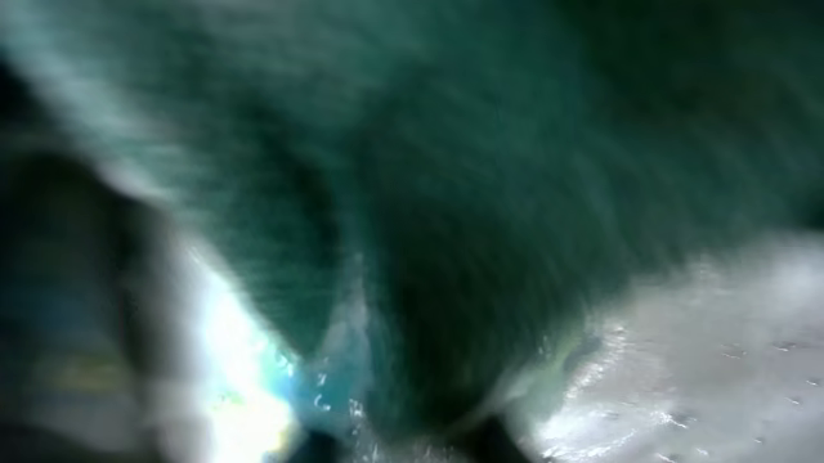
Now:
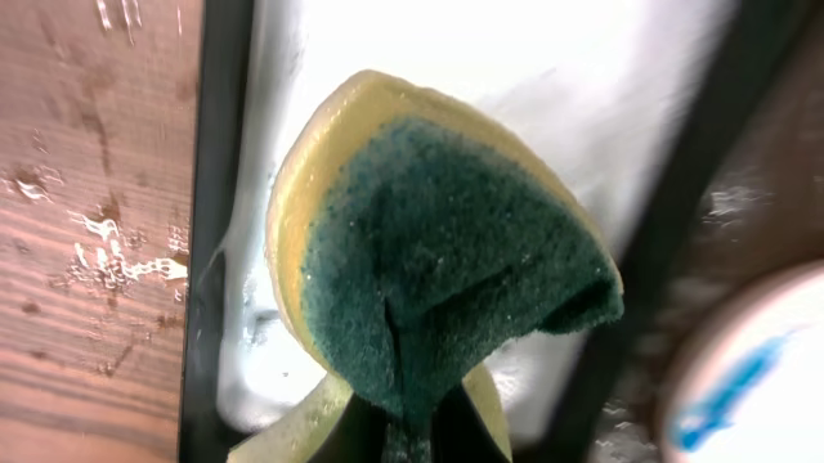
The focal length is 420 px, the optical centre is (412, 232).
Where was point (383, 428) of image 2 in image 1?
on the gripper
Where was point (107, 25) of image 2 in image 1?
out of view
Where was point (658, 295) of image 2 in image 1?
out of view
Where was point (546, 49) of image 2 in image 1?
out of view
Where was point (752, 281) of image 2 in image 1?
out of view
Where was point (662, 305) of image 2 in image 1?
out of view
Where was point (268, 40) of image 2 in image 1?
out of view
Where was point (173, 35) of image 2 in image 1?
out of view
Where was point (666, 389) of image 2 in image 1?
out of view
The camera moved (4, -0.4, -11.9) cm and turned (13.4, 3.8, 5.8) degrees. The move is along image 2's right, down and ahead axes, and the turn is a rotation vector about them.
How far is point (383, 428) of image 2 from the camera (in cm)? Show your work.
In image 1: it moves with the camera, so can't triangulate
Estimated depth: about 7.0 cm
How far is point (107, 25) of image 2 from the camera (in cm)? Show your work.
In image 1: out of view, so can't triangulate
Estimated depth: about 14.9 cm
